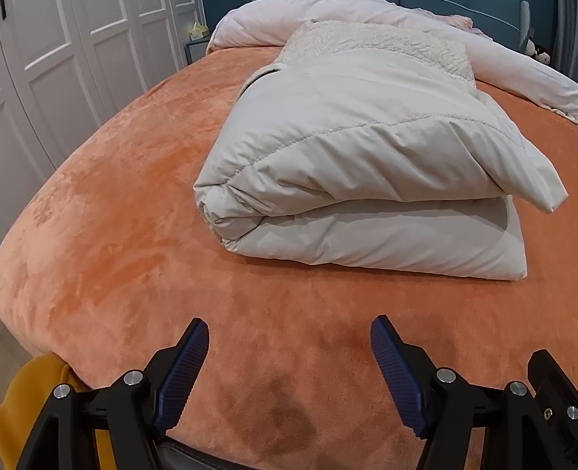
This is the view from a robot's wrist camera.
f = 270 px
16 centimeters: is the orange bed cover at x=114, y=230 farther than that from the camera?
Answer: Yes
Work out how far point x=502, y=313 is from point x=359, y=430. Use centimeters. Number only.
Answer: 15.7
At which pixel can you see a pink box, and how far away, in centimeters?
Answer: Not found
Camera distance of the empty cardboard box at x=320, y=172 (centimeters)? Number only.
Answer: Not visible
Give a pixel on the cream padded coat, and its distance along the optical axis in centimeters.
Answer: x=360, y=167, 14.4 centimeters
